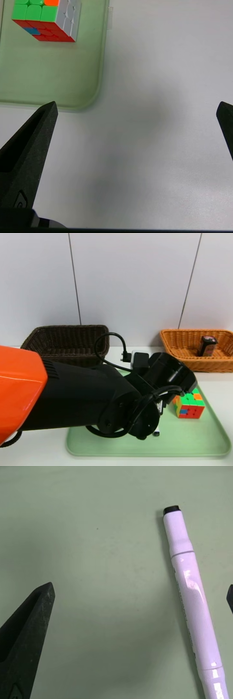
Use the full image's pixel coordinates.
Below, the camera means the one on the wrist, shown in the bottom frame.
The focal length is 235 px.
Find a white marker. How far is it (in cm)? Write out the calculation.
Position in the image: (193, 610)
Edges: (185, 616), (209, 610)
Span in the image = sqrt((209 - 185)^2 + (616 - 610)^2) = 25 px
True span ≈ 1.6 cm
Depth = focal length * true span / span in the image = 235 * 1.6 / 25 = 15.0 cm
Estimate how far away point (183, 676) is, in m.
0.166
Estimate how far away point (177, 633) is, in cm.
17.0
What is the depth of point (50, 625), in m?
0.172
